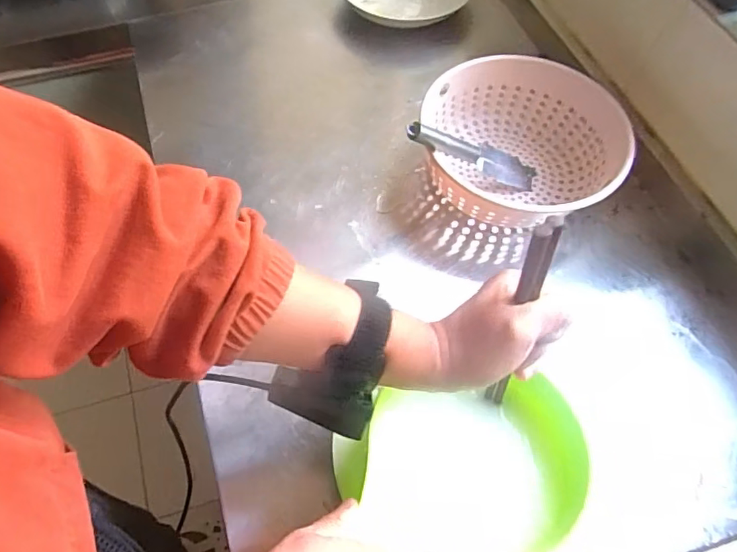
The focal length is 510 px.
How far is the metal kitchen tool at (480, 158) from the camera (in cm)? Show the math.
Edges: (408, 126), (532, 182)
Physical size across the line of sight ~ 14.1 cm
Apparent size = sqrt((532 - 408)**2 + (182 - 126)**2) = 136 px
Distance from the camera = focal length * physical size / apparent size = 510 * 14.1 / 136 = 52.9 cm
